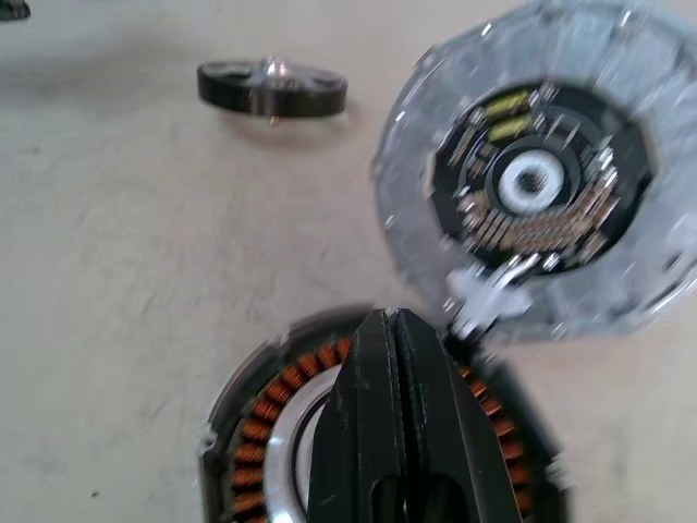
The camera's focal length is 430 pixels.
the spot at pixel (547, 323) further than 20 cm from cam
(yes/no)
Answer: No
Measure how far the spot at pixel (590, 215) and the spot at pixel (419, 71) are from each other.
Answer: 6.1 cm
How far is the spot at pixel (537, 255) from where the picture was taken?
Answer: 11.3 cm
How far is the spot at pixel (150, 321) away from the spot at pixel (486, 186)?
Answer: 12.5 cm
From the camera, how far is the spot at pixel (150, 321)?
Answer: 15.9 cm
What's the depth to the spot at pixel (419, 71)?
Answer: 12.4 cm
